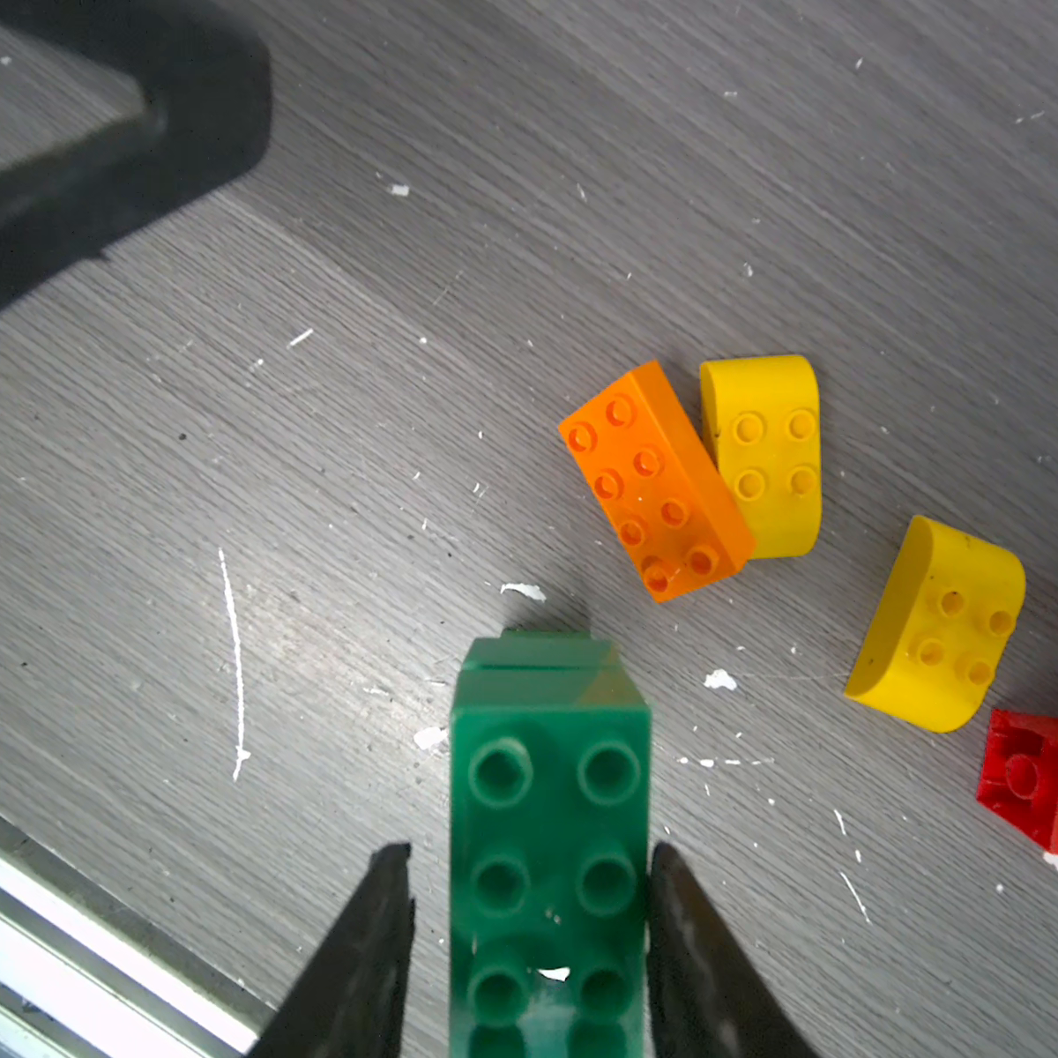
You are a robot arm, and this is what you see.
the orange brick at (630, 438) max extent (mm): 61
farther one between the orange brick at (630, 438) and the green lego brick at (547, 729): orange brick
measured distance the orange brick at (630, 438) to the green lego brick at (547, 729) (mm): 107
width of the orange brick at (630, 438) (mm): 36
